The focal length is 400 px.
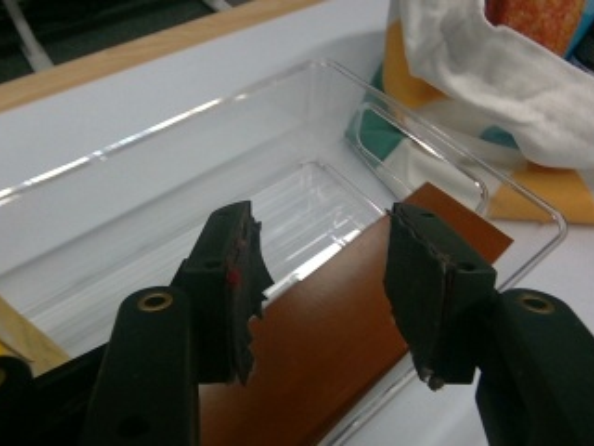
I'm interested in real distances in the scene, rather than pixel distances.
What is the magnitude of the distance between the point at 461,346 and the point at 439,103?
0.213 metres

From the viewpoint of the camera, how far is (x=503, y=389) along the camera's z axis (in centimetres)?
6.6

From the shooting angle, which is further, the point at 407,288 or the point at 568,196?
the point at 568,196

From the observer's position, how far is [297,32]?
406mm

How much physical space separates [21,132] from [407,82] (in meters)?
0.287

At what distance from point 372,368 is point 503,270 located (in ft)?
0.464

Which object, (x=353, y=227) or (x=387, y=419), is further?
(x=353, y=227)

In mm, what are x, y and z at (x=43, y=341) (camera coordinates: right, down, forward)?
(-87, 40, 135)

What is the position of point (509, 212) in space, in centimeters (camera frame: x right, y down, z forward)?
(13.2, -0.6, 25.5)

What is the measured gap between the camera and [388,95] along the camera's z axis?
27.9 cm

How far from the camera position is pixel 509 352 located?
6.3cm

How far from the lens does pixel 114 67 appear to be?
0.391 m

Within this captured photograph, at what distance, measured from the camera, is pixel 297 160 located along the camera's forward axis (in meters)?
0.294

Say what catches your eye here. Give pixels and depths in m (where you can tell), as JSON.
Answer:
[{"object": "brown slab", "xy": [327, 326], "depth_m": 0.152}, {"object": "clear tray", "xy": [448, 168]}]

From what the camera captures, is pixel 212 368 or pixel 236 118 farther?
pixel 236 118

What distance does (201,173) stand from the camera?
28.3 cm

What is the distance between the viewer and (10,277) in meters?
0.225
